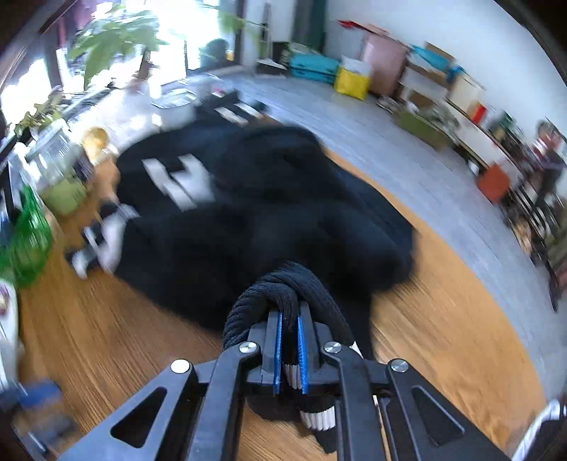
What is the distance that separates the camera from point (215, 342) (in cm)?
14.9

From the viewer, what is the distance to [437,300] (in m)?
0.199

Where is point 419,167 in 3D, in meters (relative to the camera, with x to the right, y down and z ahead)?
(0.819, -0.475, 1.067)

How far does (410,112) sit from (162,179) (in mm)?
1713

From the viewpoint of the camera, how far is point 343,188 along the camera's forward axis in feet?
0.595

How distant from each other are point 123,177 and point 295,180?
0.559 feet

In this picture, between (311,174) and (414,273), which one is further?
(414,273)

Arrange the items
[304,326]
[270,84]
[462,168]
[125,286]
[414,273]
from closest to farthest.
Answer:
[304,326] → [125,286] → [414,273] → [462,168] → [270,84]

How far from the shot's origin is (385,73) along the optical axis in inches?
52.12

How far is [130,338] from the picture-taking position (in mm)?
136

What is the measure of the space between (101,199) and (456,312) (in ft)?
1.541

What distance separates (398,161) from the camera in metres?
1.055

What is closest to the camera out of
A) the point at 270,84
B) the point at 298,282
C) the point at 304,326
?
the point at 304,326

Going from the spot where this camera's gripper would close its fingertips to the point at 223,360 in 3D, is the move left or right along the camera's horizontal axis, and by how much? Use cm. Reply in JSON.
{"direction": "left", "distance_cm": 2.3}

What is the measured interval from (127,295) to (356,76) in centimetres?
196.4

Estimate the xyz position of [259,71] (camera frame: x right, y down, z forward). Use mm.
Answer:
(-229, -1657, 1564)

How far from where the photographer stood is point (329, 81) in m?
1.565

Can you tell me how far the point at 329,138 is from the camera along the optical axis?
1.068 m

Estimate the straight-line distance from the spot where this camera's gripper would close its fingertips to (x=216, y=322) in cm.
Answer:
5.7

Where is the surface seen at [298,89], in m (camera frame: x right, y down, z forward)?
(0.117, -1.276, 1.428)

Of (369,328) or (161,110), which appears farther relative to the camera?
(161,110)

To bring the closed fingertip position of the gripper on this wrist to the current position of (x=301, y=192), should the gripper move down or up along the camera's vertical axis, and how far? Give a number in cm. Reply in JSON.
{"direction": "up", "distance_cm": 7.8}

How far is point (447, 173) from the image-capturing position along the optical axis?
111.1 cm

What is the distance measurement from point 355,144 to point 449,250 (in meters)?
1.017

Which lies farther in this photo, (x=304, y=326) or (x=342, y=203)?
(x=342, y=203)

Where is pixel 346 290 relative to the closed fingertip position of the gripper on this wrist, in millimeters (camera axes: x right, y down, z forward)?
(48, -1, 38)

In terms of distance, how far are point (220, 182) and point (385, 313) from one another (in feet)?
0.620
